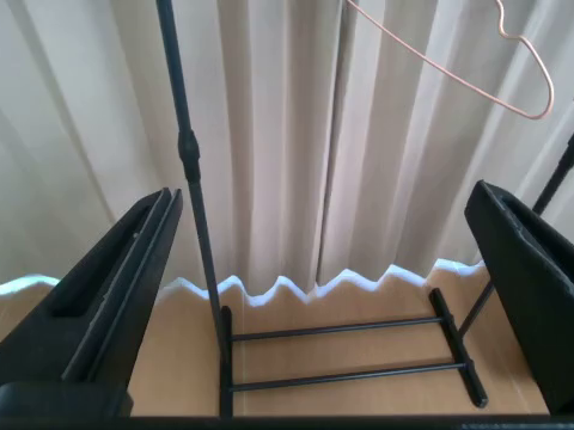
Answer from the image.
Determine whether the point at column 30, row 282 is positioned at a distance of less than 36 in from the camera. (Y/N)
N

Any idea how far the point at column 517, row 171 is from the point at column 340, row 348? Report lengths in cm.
The real-world distance between the point at column 517, row 171 and the point at column 340, row 348 is approximately 77.4 cm.

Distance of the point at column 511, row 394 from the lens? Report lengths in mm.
The estimated depth of the point at column 511, row 394 from the camera is 1175 mm.

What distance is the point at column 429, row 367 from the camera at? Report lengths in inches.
Looking through the camera, the point at column 429, row 367 is about 48.2 in away.

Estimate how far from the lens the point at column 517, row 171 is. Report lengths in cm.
The depth of the point at column 517, row 171 is 113.6 cm.

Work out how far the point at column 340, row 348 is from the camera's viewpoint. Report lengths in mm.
The point at column 340, row 348 lies at roughly 1288 mm from the camera.

